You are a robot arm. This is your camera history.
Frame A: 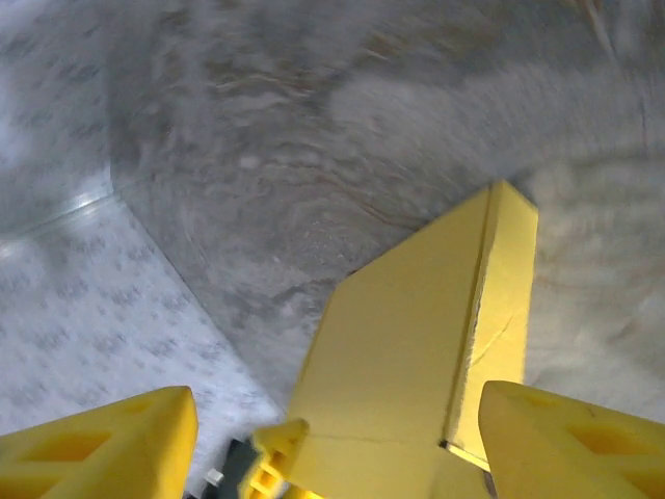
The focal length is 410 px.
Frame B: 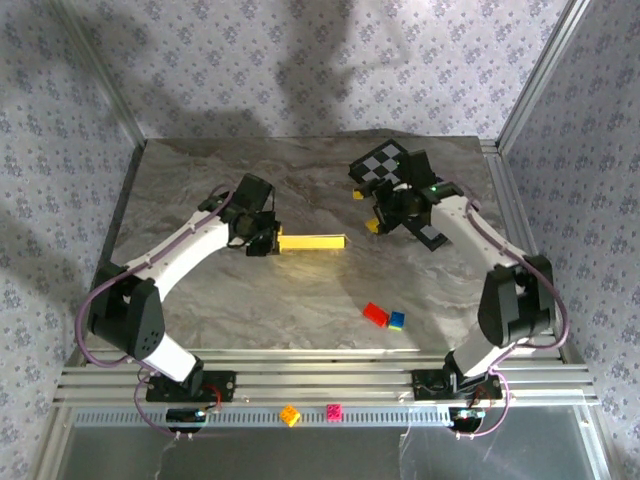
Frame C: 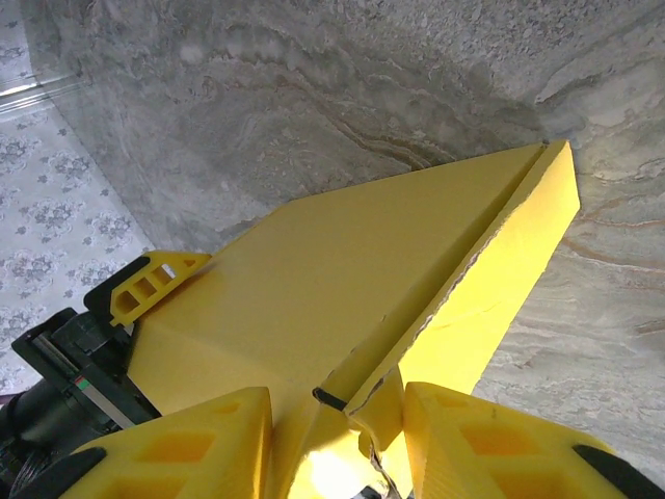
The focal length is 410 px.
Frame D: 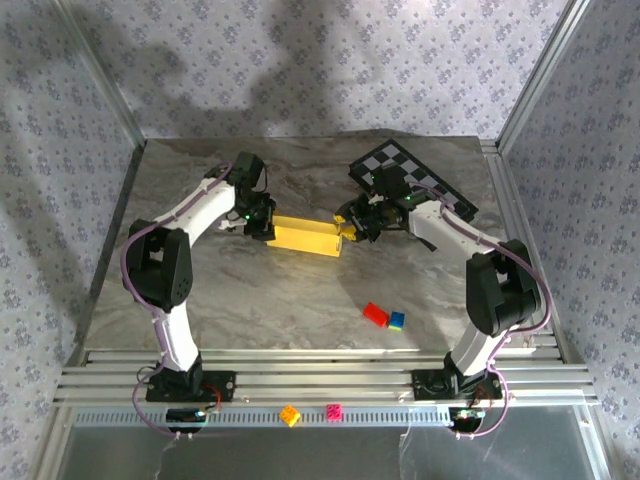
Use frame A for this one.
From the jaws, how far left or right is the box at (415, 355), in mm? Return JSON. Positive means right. {"right_mm": 39}
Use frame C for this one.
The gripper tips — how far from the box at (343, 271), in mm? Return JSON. {"estimate_mm": 59}
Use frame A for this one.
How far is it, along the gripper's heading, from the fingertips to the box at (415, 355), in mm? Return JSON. {"estimate_mm": 90}
